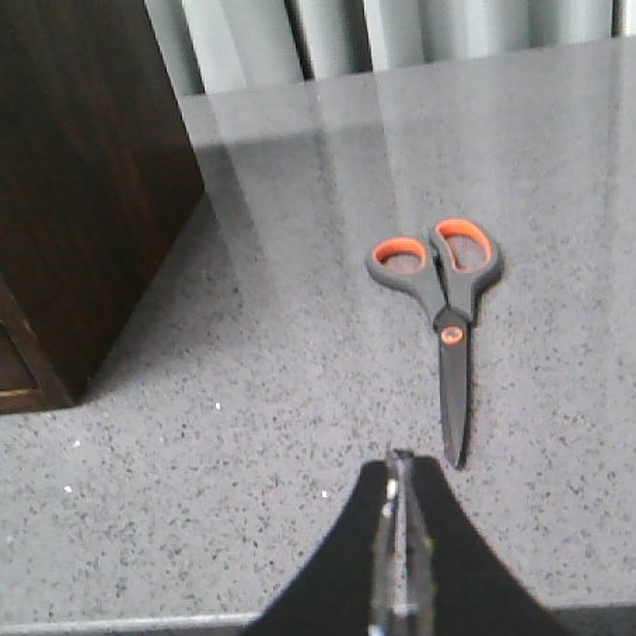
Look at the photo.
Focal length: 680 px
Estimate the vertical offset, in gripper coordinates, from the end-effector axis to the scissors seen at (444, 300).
Down by 4.8 cm.
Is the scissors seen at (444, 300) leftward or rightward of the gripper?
Right.
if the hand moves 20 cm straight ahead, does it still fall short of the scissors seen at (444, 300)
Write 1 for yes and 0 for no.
1
